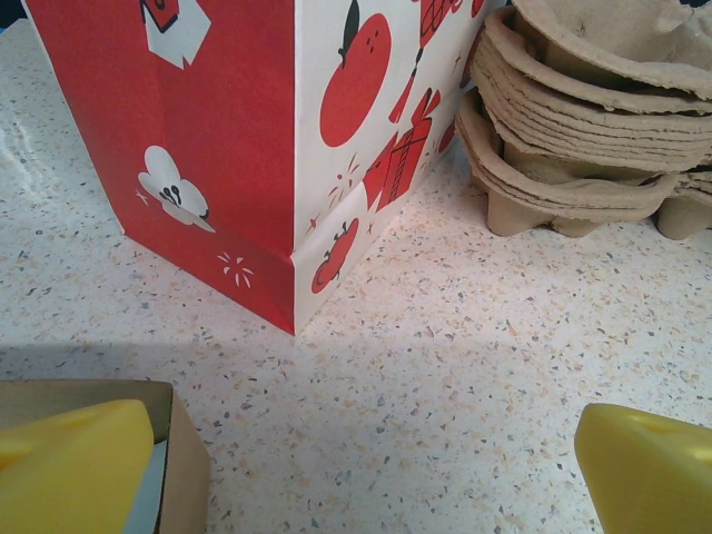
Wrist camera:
camera to the red-and-white bag seen at (x=223, y=146) distance pls
Tell me briefly.
Depth: 5.2 inches.

Order the point at (x=264, y=224) and the point at (x=684, y=511) by distance to the camera: which is closest? Tell me briefly.
the point at (x=684, y=511)

What's the z-distance of the point at (x=312, y=327) from the camera? Tell me briefly.
Close to 7.7 inches.

